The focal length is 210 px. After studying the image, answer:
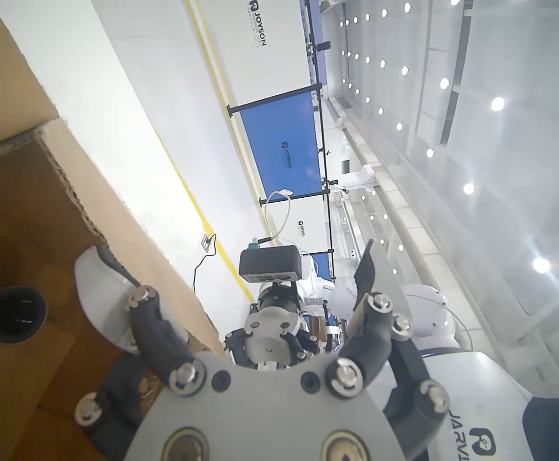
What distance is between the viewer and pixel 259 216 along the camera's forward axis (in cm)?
354.8

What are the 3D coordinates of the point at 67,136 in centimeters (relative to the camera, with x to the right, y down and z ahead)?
(-14.4, -7.0, 14.0)

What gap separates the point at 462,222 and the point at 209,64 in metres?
5.51

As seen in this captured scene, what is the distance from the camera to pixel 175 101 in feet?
5.54

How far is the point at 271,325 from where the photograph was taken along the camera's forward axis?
0.26 meters

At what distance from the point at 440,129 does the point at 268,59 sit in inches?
171.05

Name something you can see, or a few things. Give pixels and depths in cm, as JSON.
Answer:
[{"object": "box wall", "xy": [109, 204], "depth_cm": 17.3}]

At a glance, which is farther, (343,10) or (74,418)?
(343,10)

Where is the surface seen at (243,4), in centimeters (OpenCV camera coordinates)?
(-23.1, -219.8, 184.5)

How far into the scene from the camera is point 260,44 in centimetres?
206.1

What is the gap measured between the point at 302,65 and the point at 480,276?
17.096 ft

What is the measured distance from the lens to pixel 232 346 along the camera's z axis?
0.24m

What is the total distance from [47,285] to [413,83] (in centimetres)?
672.9

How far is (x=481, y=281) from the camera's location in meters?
4.06

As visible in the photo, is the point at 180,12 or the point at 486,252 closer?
the point at 180,12

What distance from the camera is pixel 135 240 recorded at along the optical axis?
196 mm

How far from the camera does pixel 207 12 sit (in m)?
1.91

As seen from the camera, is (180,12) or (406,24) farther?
(406,24)
